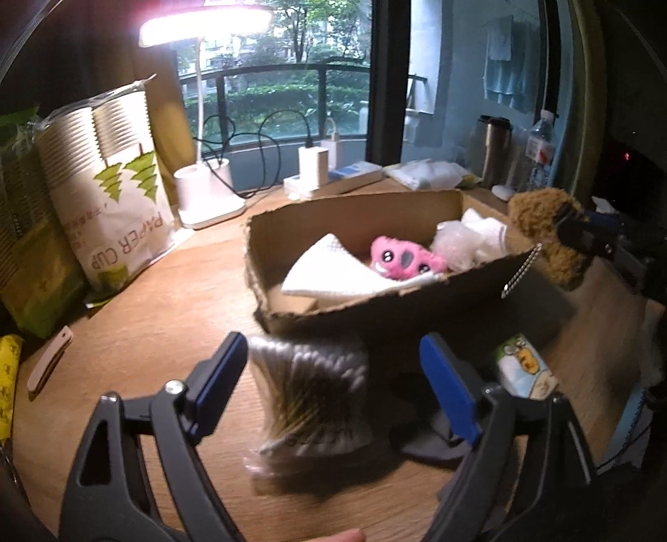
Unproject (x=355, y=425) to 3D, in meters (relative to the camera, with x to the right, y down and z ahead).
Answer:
(0.014, 0.087, 0.122)

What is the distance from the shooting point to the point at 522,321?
205 millimetres

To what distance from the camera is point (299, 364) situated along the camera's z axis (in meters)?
0.12

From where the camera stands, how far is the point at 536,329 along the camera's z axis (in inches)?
7.70

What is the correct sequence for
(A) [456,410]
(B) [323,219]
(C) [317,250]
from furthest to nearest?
(B) [323,219] → (C) [317,250] → (A) [456,410]

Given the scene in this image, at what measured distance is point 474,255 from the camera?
8.24 inches

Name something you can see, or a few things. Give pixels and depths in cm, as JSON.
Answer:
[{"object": "torn cardboard box", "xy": [367, 309], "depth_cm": 14.3}, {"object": "white cloth", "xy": [329, 271], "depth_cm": 19.6}, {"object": "pink plush", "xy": [404, 261], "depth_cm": 23.1}, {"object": "dark cloth", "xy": [434, 434], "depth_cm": 13.1}, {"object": "cartoon tissue pack", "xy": [525, 367], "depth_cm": 14.1}]

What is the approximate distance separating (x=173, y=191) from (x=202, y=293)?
269 millimetres

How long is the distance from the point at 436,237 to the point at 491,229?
58 millimetres

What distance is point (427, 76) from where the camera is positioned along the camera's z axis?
1671 millimetres

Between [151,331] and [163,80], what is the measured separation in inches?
13.86

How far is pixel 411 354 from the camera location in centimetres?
18.7

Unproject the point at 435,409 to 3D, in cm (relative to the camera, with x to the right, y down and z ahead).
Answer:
(7.3, 9.8, 14.8)

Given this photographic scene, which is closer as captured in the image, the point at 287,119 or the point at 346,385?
the point at 346,385

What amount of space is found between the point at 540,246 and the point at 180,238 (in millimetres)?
388

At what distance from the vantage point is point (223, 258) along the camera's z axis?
27.9cm

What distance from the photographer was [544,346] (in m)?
0.18
